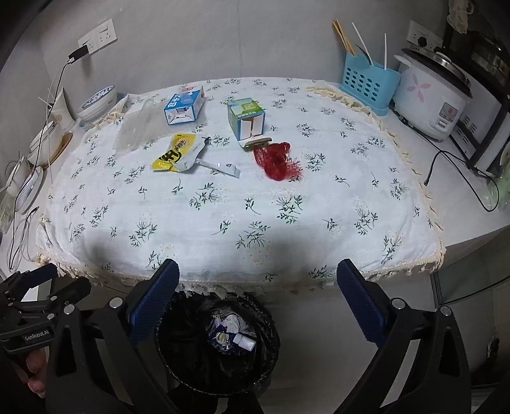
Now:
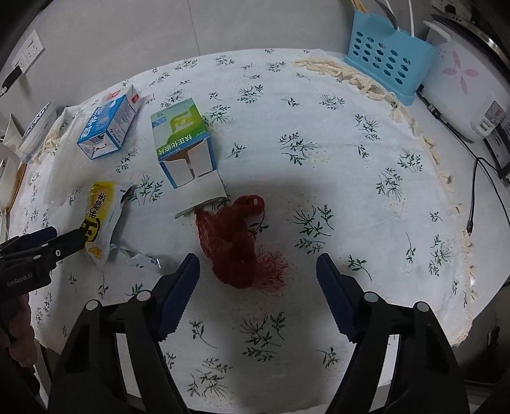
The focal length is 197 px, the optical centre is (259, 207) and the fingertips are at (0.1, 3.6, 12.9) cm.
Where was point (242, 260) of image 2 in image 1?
[280, 163]
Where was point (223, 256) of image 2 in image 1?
[270, 163]
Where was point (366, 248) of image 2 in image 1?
[345, 174]
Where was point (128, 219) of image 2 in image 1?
[206, 153]
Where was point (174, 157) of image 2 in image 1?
[247, 119]
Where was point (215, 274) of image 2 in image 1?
[264, 173]
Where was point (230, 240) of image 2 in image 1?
[274, 156]
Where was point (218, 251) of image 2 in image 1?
[267, 161]
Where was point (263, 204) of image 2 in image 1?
[289, 148]
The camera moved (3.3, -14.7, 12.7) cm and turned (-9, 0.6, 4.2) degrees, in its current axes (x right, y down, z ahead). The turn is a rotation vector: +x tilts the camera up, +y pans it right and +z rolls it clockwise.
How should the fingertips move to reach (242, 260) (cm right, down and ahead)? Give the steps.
Same point in image 1: (280, 163)
Lens distortion: small
With the camera's turn undone = (280, 163) rotated by (9, -0.6, -4.2) degrees = (274, 128)
Disparity in y = 128 - 260 = -132 px
Pixels from centre = 128 - 207 = -79 px
Depth = (focal length * move down - pixels from centre * move ahead) / disparity = (197 * (-14.7) - (-79) * 12.7) / (-132) = (-2895.9 - (-1003.3)) / (-132) = -1892.6 / (-132) = 14.3 cm
Right of the camera = (x - centre x) * depth / focal length = (242 - 259) * 14.3 / 197 = -1.2 cm
Down from the camera = (y - centre y) * depth / focal length = (260 - 207) * 14.3 / 197 = 3.8 cm
Offset = (right, down, depth) - fingertips = (-1.2, 3.8, 14.3) - (0.1, 3.6, 12.9) = (-1.3, 0.2, 1.4) cm
Between the fingers? maybe
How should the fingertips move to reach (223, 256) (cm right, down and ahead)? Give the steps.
Same point in image 1: (270, 163)
Lens distortion: small
With the camera's turn undone = (270, 163) rotated by (9, -0.6, -4.2) degrees = (264, 128)
Disparity in y = 128 - 256 = -128 px
Pixels from centre = 128 - 207 = -79 px
Depth = (focal length * move down - pixels from centre * move ahead) / disparity = (197 * (-14.7) - (-79) * 12.7) / (-128) = (-2895.9 - (-1003.3)) / (-128) = -1892.6 / (-128) = 14.8 cm
Right of the camera: about -2.8 cm
Down from the camera: about 3.8 cm
Offset = (right, down, depth) - fingertips = (-2.8, 3.8, 14.8) - (0.1, 3.6, 12.9) = (-2.9, 0.2, 1.9) cm
Between the fingers? no
